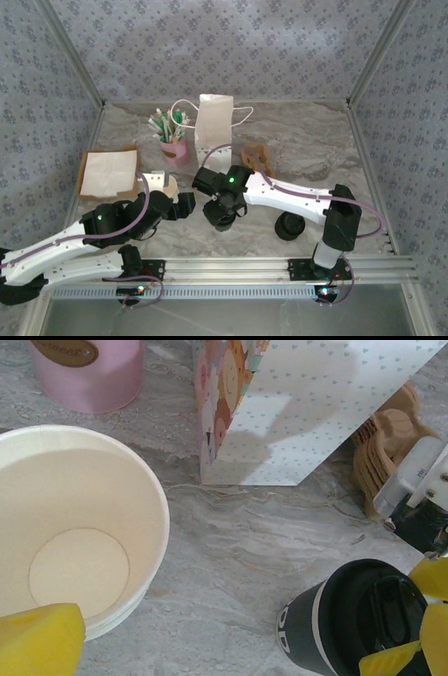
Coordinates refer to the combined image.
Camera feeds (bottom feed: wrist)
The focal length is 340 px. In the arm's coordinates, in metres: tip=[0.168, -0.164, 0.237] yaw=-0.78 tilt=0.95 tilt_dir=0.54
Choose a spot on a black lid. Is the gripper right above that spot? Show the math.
Black lid: at (355, 620)
Spot straight below the gripper: (161, 650)
Offset right in the image ≈ 0.103 m
Offset up in the image ≈ 0.014 m
Image right, in the arm's axes = (cos(yaw), sin(yaw)) = (cos(-0.78), sin(-0.78)) = (0.711, -0.703)
Image up, in the arm's axes = (-sin(yaw), cos(yaw)) = (0.703, 0.711)
Move = offset right * image right + offset up * image up = 0.103 * (0.711, -0.703) + 0.014 * (0.703, 0.711) = (0.083, -0.062) m
Target = tip + move = (0.168, -0.164) + (0.083, -0.062) = (0.251, -0.226) m
Length of the move = sqrt(0.083^2 + (-0.062)^2) = 0.104 m
Lined up (within 0.02 m)? 0.104 >= 0.02, so no
